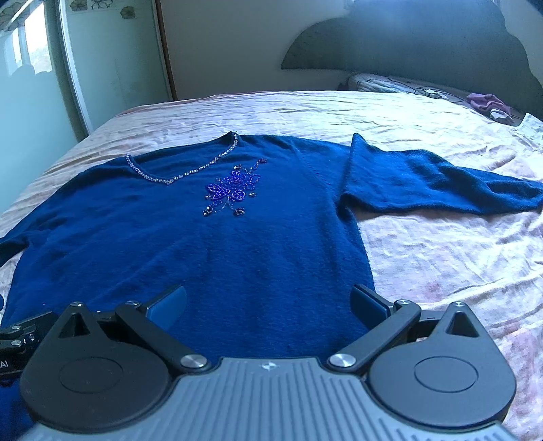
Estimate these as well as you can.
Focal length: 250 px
depth of the spot at pixel column 302, row 271
A: 0.439 m
B: 0.680 m
C: 0.284 m
D: 0.184 m
=> D: 0.184 m
Distance from camera to the spot at pixel column 222, row 184 minus distance to the spot at pixel column 418, row 292: what is it?
A: 0.127 m
B: 0.065 m
=> A: 0.127 m
How far away does the spot at pixel column 270, row 319 sit from the point where this was shot?
A: 0.327 m
B: 0.155 m
C: 0.689 m
=> B: 0.155 m
what is distance of the spot at pixel column 67, row 109 to the camera
A: 0.695 m
B: 0.349 m
C: 1.383 m
=> A: 0.695 m
Distance of the spot at pixel column 201, row 125 from the lens?
A: 0.475 m
B: 0.250 m
=> A: 0.475 m
In this picture, how far from the camera is the spot at pixel column 313, row 233?
A: 0.853 m
B: 0.212 m
C: 0.426 m
=> B: 0.212 m
